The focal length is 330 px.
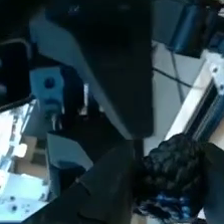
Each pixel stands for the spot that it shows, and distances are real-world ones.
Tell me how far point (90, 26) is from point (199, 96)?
541mm

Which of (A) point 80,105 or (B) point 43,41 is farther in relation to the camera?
(A) point 80,105

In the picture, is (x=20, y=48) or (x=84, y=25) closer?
(x=84, y=25)

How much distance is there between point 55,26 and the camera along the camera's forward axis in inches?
5.81

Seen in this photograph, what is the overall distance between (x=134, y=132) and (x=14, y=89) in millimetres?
113

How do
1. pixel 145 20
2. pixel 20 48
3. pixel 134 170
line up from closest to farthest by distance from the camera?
pixel 134 170 → pixel 145 20 → pixel 20 48

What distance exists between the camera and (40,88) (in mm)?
202

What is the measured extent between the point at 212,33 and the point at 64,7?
1.203ft

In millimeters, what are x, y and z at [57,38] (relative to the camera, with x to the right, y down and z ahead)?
(-25, -34, 150)

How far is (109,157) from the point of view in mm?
93

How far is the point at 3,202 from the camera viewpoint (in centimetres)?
508.3

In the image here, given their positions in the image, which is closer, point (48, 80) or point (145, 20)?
point (145, 20)

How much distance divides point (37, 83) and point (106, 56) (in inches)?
2.90

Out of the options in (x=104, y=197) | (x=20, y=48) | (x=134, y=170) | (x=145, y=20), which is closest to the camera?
(x=104, y=197)

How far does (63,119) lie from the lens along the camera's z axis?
8.07 inches

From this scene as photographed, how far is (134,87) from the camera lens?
0.434 ft

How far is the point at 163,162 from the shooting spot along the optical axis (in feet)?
0.320

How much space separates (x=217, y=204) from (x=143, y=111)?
50mm

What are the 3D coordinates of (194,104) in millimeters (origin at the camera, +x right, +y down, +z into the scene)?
(173, -17, 673)

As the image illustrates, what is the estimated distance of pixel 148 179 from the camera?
0.316 ft

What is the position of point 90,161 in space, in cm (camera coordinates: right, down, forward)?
(-1.1, 2.6, 17.5)

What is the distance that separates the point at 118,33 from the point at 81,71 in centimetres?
2.8

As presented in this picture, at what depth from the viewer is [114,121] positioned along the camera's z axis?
0.125m
